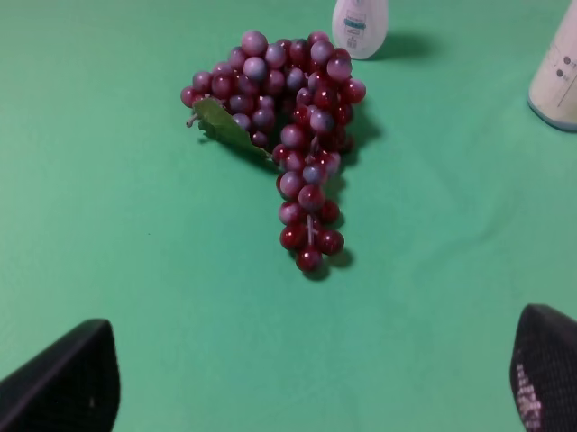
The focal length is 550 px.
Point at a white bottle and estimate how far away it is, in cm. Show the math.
Location: (359, 20)
Edge pixels: (332, 29), (387, 29)
Apparent size = 387 − 332 = 55 px
Actual size ≈ 4.5 cm
Distance = focal length × actual size / apparent size = 550 × 4.5 / 55 = 45.0 cm
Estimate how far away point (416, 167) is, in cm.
40.0
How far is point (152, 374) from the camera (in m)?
0.301
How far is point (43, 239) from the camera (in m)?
0.355
